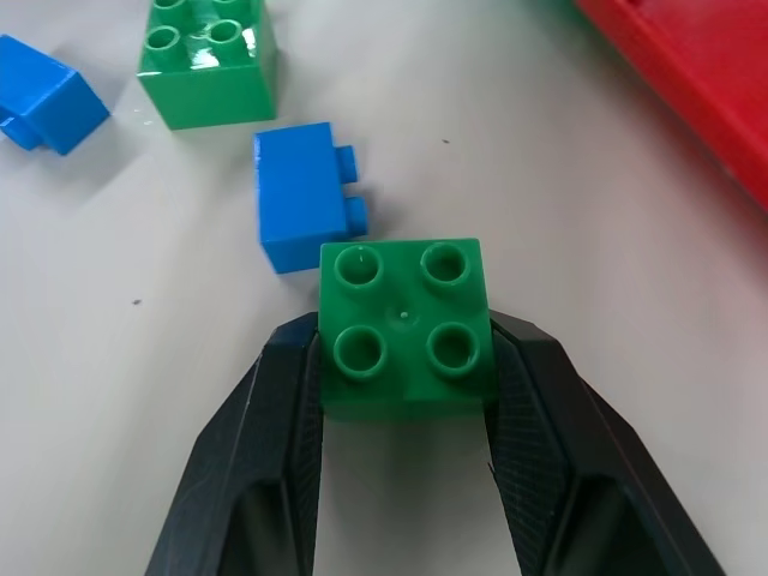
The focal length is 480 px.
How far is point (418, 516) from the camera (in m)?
0.090
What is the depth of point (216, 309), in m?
0.116
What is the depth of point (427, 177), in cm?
12.8
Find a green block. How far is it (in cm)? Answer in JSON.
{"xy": [403, 305], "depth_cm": 8.2}
